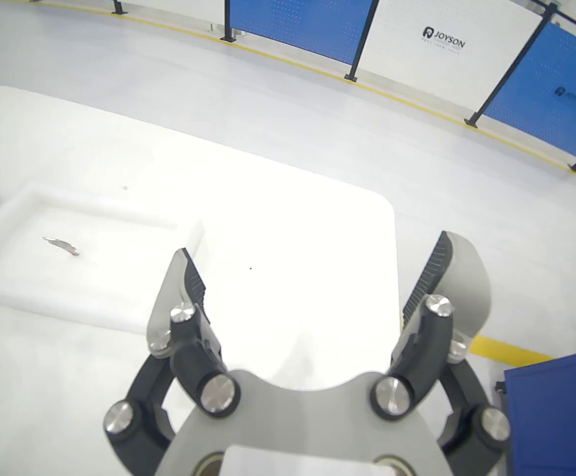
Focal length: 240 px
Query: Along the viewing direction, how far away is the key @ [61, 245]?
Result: About 29.6 centimetres from the camera.
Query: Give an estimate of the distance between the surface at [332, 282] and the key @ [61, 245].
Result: Looks like 37.6 centimetres.
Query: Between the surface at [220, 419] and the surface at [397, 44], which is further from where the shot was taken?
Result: I'd go with the surface at [397, 44].
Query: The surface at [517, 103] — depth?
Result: Approximately 224.5 centimetres.
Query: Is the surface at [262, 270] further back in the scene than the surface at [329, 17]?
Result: Nope.
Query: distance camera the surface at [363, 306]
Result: I'd say 35.4 centimetres.
